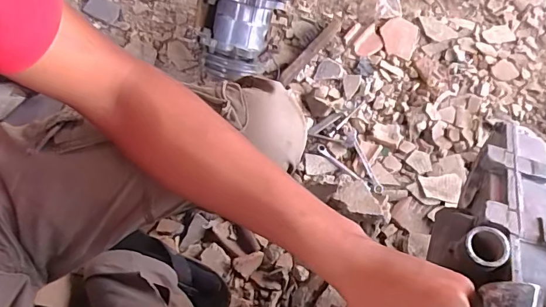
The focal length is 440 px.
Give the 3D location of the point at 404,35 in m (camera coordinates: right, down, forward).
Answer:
(0.312, -0.280, 1.034)

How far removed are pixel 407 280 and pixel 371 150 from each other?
635mm

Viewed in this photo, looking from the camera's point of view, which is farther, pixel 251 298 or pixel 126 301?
pixel 251 298

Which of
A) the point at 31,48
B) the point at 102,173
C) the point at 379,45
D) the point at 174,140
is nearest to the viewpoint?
the point at 31,48

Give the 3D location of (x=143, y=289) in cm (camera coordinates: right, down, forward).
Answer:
(-18.0, 18.8, 60.4)

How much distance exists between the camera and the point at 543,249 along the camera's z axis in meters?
0.379

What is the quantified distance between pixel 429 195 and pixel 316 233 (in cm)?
61.5

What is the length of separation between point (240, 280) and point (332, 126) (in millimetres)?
364

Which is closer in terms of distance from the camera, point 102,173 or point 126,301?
point 102,173

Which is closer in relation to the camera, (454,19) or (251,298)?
(251,298)

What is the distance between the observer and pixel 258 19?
2.815 ft

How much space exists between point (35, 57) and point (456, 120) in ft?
2.844

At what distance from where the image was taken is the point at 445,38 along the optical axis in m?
1.042

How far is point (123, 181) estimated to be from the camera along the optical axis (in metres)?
0.416

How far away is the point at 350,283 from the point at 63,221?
0.304 m

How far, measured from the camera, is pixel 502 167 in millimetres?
468

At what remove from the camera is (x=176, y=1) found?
103.6cm

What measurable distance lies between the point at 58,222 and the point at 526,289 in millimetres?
419

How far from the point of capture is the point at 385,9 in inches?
40.69

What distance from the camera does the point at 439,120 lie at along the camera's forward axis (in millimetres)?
942

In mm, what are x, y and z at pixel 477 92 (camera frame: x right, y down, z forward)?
(465, -139, 990)

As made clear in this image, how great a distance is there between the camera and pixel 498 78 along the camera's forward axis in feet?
3.310

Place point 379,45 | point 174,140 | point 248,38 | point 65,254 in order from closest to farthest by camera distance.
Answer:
point 174,140 < point 65,254 < point 248,38 < point 379,45
